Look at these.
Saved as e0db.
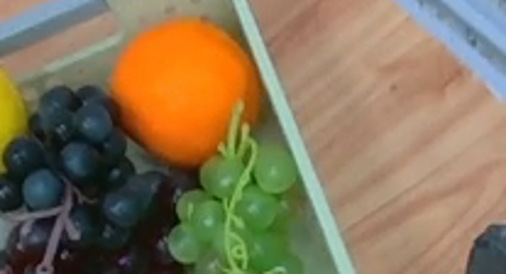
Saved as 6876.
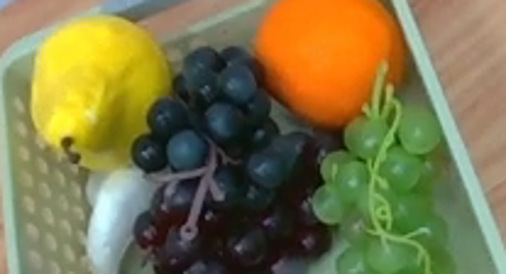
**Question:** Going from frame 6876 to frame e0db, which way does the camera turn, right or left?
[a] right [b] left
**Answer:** a

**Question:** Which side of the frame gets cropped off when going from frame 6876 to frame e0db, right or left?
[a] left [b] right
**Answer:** a

